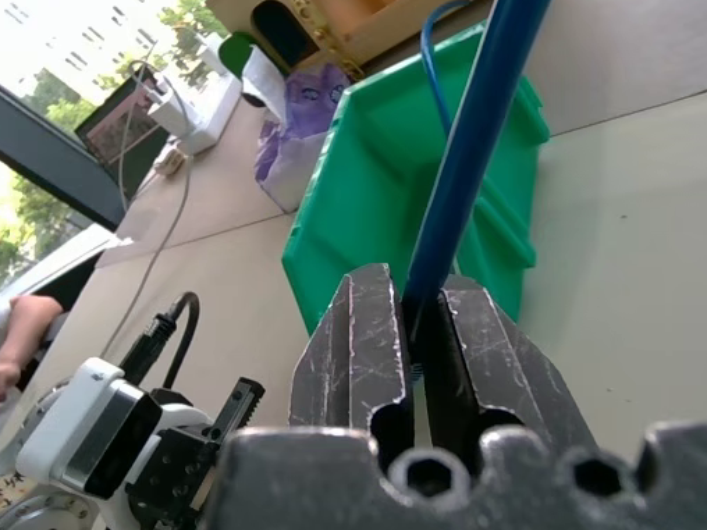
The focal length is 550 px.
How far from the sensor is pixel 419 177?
0.399 m

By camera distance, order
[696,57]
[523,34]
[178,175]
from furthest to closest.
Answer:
[178,175], [696,57], [523,34]

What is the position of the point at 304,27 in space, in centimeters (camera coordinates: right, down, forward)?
(-4.7, -22.7, 52.6)

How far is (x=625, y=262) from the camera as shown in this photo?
259 millimetres

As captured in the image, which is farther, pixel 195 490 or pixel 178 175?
pixel 178 175

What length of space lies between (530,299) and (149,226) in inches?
24.95

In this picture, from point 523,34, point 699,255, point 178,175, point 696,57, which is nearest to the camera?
point 523,34

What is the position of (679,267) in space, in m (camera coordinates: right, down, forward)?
(0.145, 0.001, 0.240)

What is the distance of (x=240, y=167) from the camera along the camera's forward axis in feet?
2.158

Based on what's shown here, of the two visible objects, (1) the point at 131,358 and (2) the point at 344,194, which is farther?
(2) the point at 344,194

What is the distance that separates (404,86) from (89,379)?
24.9 centimetres

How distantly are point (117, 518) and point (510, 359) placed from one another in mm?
239

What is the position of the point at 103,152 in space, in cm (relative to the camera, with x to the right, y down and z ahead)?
(-52.8, -23.8, 116.8)

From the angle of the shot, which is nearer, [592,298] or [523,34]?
[523,34]

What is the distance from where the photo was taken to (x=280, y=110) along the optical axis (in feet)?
1.619

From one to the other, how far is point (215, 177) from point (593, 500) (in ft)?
2.266

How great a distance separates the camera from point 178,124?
74.2 centimetres

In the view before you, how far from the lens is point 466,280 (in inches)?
3.50

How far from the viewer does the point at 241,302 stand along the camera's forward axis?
0.505 m

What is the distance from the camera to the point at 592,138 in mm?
318

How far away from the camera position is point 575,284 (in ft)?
0.889

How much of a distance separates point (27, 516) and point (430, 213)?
0.915 ft

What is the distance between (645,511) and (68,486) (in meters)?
0.224
